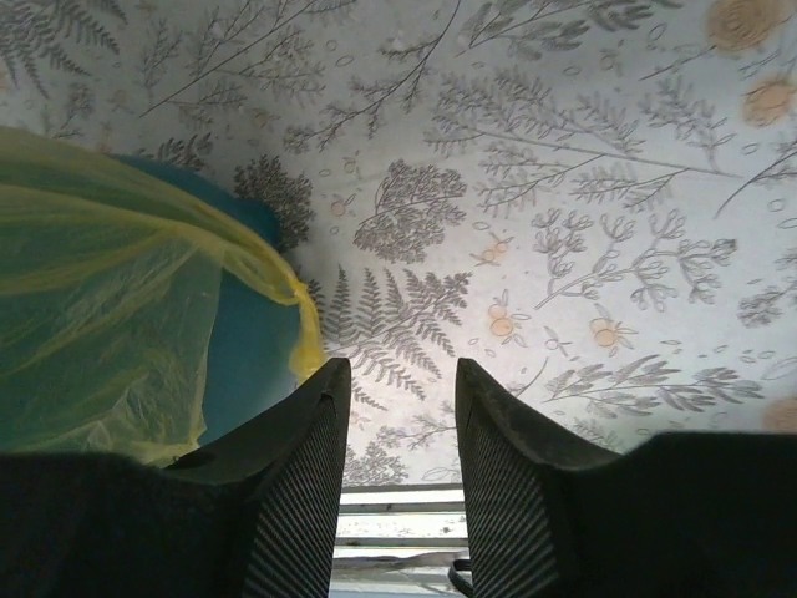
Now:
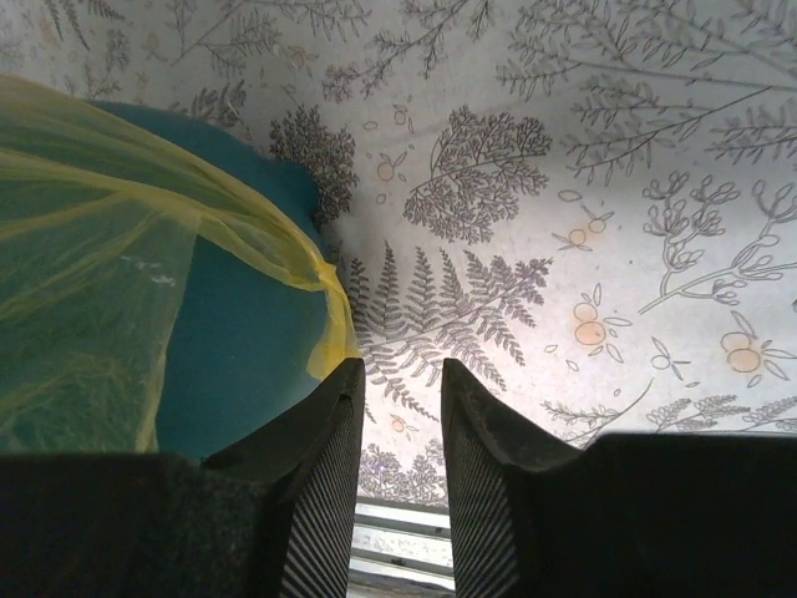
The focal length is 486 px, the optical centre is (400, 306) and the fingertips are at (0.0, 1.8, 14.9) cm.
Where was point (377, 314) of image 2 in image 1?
[332, 324]
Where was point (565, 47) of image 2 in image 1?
[473, 121]
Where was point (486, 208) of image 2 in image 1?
[419, 236]
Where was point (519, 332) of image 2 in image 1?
[449, 330]
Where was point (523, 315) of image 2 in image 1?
[451, 317]
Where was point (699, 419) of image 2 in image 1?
[580, 383]
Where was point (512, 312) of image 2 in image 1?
[443, 315]
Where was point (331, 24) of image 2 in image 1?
[291, 93]
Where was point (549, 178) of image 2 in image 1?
[466, 213]
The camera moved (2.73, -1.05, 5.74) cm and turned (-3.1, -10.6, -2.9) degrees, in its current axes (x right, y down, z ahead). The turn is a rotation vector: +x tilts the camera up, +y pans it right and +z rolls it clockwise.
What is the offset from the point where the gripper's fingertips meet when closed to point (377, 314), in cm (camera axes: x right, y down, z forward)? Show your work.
Match in image 1: (332, 324)
Lens distortion: small
With the camera's turn undone = (332, 324) rotated by (3.1, 10.6, 2.9) degrees = (422, 296)
Disparity in x = 422 - 377 = 45 px
Pixels from centre = 422 - 400 = 22 px
Depth = (focal length * move right - pixels from centre * move ahead) / disparity = (486 * 2.73 - 22 * 5.74) / 45 = (1326.78 - 126.28) / 45 = 1200.5 / 45 = 26.7 cm
Right of the camera = (x - centre x) * depth / focal length = (377 - 400) * 26.7 / 486 = -1.3 cm
Down from the camera = (y - centre y) * depth / focal length = (314 - 306) * 26.7 / 486 = 0.4 cm
From the fingertips = (right, down, depth) - fingertips = (-1.3, 0.4, 26.7) - (0.0, 1.8, 14.9) = (-1.3, -1.4, 11.8) cm
Would the fingertips close on that exact spot? no
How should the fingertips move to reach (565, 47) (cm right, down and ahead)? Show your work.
Match in image 1: (473, 121)
Lens distortion: small
With the camera's turn undone = (473, 121) rotated by (3.1, 10.6, 2.9) degrees = (582, 87)
Disparity in y = 87 - 47 = 40 px
Pixels from centre = 87 - 306 = -219 px
Depth = (focal length * move down - pixels from centre * move ahead) / disparity = (486 * (-1.05) - (-219) * 5.74) / 40 = (-510.3 - (-1257.06)) / 40 = 746.76 / 40 = 18.7 cm
Right of the camera = (x - centre x) * depth / focal length = (565 - 400) * 18.7 / 486 = 6.3 cm
Down from the camera = (y - centre y) * depth / focal length = (47 - 306) * 18.7 / 486 = -10.0 cm
From the fingertips = (right, down, depth) - fingertips = (6.3, -10.0, 18.7) - (0.0, 1.8, 14.9) = (6.3, -11.8, 3.8) cm
Would the fingertips close on that exact spot? no
